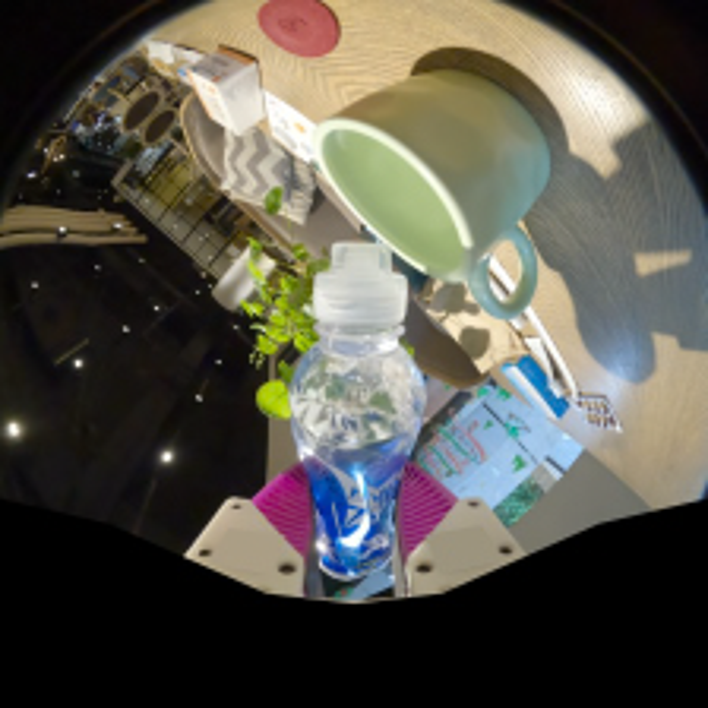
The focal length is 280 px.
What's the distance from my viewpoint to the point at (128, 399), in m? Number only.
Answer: 2.22
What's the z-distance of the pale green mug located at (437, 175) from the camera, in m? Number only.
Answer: 0.07
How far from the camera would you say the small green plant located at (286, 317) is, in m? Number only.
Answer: 0.35
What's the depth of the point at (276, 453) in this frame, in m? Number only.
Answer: 2.52
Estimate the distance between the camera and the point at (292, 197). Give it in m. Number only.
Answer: 1.06
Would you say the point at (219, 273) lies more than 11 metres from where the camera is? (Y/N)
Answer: N
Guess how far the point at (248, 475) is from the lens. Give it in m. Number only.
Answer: 2.83
